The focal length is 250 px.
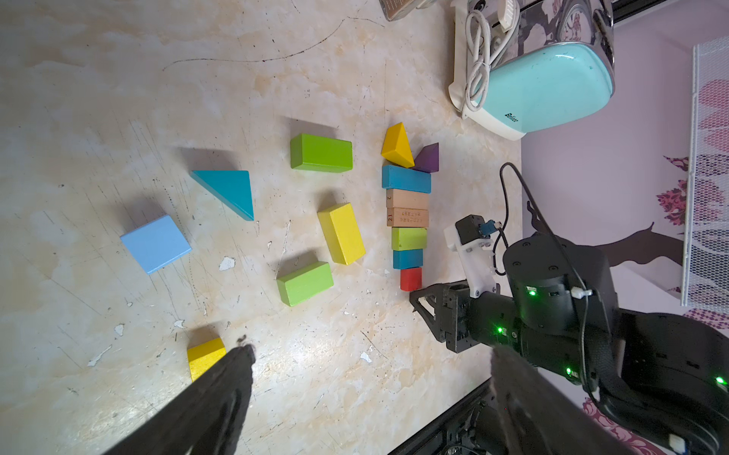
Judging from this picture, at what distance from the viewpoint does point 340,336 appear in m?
0.305

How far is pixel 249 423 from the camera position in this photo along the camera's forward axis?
0.241m

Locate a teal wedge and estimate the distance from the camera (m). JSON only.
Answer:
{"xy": [231, 191], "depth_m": 0.209}

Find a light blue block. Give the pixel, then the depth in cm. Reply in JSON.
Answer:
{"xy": [156, 244], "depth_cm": 17.8}

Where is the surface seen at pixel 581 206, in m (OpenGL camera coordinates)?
(0.526, 0.028, -0.620)

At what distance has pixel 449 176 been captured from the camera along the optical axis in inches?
17.86

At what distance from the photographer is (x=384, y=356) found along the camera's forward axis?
0.349m

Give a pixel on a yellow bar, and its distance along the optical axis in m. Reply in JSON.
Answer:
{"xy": [340, 232], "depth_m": 0.275}

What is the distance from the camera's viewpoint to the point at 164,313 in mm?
204

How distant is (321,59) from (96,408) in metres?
0.351

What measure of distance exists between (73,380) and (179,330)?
0.198 ft

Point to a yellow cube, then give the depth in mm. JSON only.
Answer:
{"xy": [205, 355], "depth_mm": 201}

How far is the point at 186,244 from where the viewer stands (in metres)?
0.189

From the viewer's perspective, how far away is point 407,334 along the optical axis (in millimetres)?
378

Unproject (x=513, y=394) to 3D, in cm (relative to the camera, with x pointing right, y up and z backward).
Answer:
(4.7, -5.3, -8.2)

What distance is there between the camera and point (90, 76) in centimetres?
18.0

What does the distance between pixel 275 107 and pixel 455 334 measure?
30.3 centimetres

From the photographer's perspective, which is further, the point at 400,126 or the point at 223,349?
the point at 400,126

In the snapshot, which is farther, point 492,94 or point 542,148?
point 542,148

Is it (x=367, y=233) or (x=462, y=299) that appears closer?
(x=462, y=299)

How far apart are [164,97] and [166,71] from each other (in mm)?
20
